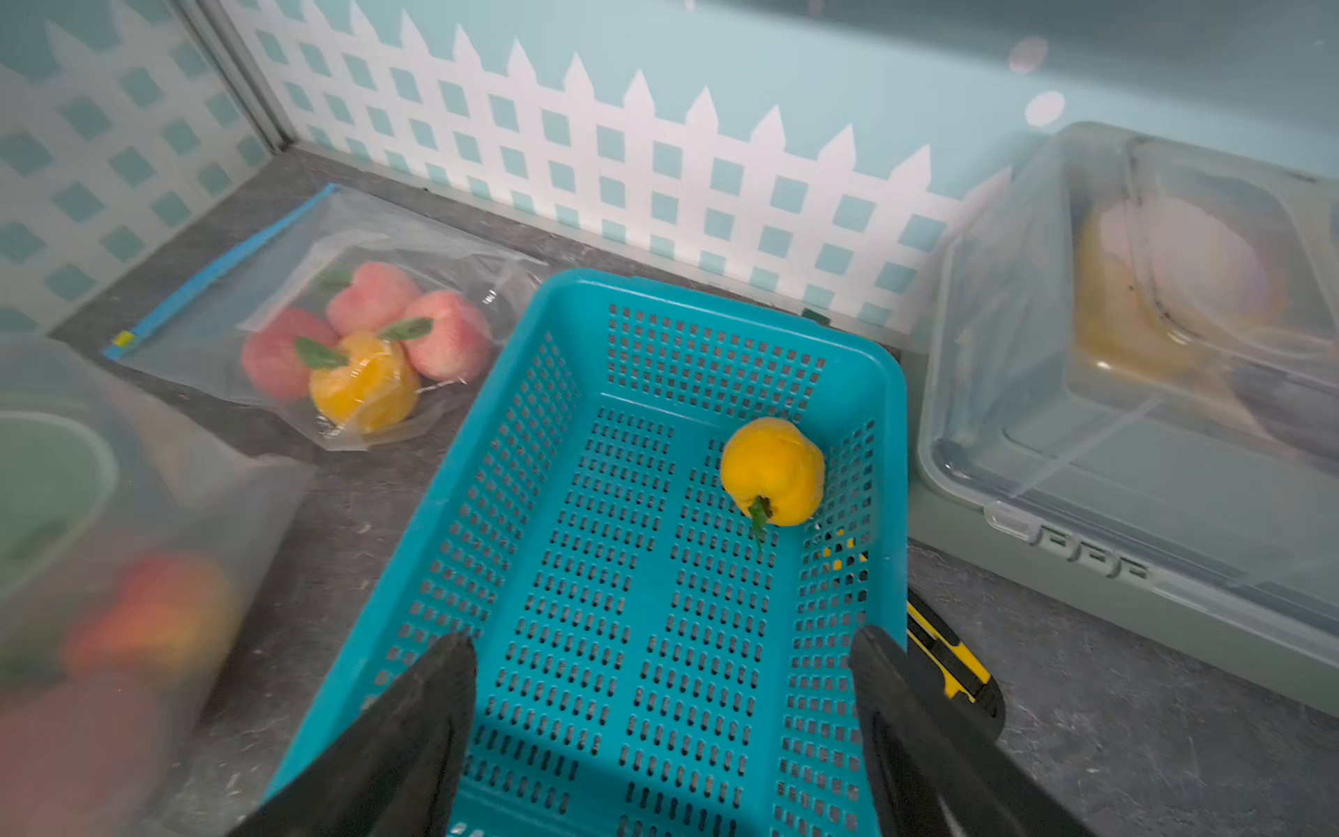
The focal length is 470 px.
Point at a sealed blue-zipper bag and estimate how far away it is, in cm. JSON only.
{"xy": [347, 340], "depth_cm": 36.7}
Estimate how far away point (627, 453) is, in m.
0.396
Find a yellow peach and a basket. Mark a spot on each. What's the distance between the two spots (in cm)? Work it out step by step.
Yellow peach: pixel (775, 468), depth ≈ 32.4 cm
Basket: pixel (637, 579), depth ≈ 34.5 cm
Difference across the image ≈ 12.5 cm
Depth difference = 34.5 - 32.4 = 2.1 cm
Straight-line distance = √(difference across the image² + depth difference²) = √(12.5² + 2.1²) = 12.7 cm
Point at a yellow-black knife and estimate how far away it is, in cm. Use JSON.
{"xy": [949, 660], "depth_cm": 31.3}
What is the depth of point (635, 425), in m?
0.410
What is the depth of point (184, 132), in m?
0.541
